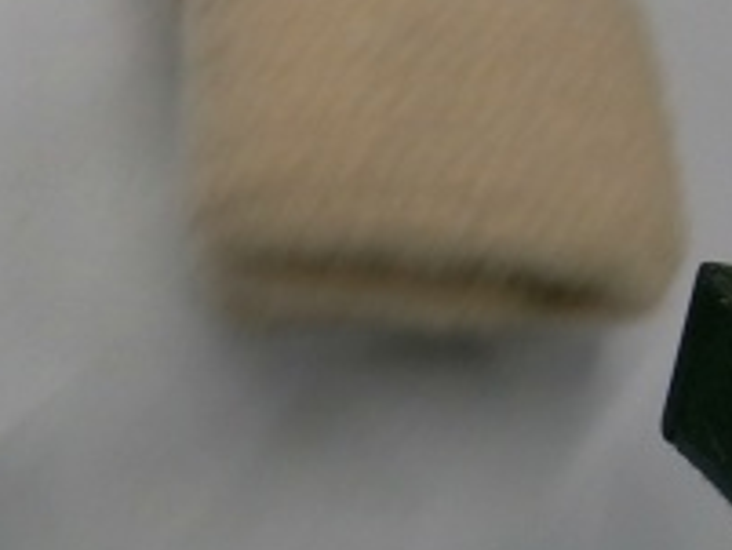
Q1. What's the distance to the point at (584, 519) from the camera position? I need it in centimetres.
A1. 13.1

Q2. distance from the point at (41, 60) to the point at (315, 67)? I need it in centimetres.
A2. 6.8

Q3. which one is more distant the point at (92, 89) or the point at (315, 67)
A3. point at (92, 89)

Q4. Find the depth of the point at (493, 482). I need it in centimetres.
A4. 13.1

